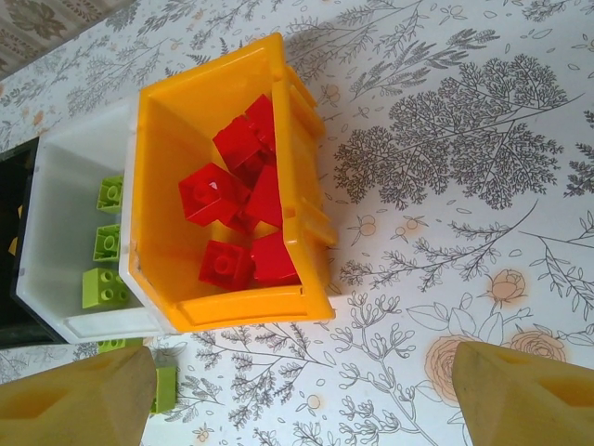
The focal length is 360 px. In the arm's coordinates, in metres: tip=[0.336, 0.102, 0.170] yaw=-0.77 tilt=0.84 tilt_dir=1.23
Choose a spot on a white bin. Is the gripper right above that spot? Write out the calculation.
White bin: pixel (69, 148)
Where the gripper would land: (407, 344)
Offset right in the image: about -0.268 m
Offset up in the image: about 0.172 m
Image right, in the arm's axes = (cos(yaw), sin(yaw)) = (cos(-0.77), sin(-0.77)) = (0.718, -0.696)
Image up, in the arm's axes = (-sin(yaw), cos(yaw)) = (0.696, 0.718)
Move = offset right * image right + offset up * image up = -0.268 * (0.718, -0.696) + 0.172 * (0.696, 0.718) = (-0.073, 0.310) m
Goal = tip + move = (0.336, 0.102) + (-0.073, 0.310) = (0.263, 0.412) m
Distance to move = sqrt((-0.073)^2 + 0.310^2) = 0.318 m
Lined up (within 0.02 m)? 0.318 >= 0.02, so no
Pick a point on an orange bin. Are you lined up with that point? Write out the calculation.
Orange bin: pixel (187, 120)
Where the gripper would land: (407, 344)
Offset right in the image: about -0.146 m
Offset up in the image: about 0.173 m
Image right, in the arm's axes = (cos(yaw), sin(yaw)) = (cos(-0.77), sin(-0.77)) = (0.718, -0.696)
Image up, in the arm's axes = (-sin(yaw), cos(yaw)) = (0.696, 0.718)
Move = offset right * image right + offset up * image up = -0.146 * (0.718, -0.696) + 0.173 * (0.696, 0.718) = (0.016, 0.226) m
Goal = tip + move = (0.336, 0.102) + (0.016, 0.226) = (0.352, 0.328) m
Distance to move = sqrt(0.016^2 + 0.226^2) = 0.227 m
Lined up (within 0.02 m)? 0.227 >= 0.02, so no
